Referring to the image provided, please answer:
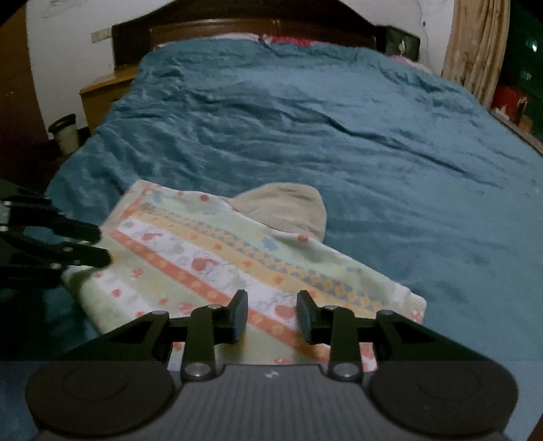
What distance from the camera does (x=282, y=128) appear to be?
18.03 inches

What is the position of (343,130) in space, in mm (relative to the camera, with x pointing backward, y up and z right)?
(-464, 211, 146)

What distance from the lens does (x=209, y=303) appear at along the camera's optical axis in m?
0.178

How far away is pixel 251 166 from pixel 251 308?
0.237 m

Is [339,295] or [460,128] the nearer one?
[339,295]

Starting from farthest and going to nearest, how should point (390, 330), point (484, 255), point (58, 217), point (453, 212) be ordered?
point (453, 212) → point (484, 255) → point (58, 217) → point (390, 330)

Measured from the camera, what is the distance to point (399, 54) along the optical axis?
167.5cm

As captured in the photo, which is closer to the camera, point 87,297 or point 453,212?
point 87,297

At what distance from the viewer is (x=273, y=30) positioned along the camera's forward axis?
1.400 m

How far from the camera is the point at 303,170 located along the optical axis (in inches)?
13.42

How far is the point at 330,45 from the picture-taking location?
1.362 m

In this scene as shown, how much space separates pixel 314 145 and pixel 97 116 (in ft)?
5.406

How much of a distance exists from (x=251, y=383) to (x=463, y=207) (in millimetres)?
396

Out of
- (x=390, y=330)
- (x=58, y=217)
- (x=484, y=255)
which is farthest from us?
(x=484, y=255)

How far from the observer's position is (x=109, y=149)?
0.399 meters

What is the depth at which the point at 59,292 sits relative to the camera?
0.187 metres

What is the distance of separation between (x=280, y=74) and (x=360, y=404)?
3.310 feet

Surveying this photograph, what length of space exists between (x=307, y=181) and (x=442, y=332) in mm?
233

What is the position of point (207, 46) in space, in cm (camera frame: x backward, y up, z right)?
(-116.5, 112.9, -38.4)

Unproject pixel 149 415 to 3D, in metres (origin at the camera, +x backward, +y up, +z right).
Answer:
(-0.036, -0.036, -0.024)

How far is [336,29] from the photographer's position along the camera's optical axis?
4.854ft

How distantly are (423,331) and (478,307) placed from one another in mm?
199

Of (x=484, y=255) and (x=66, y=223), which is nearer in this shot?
(x=66, y=223)
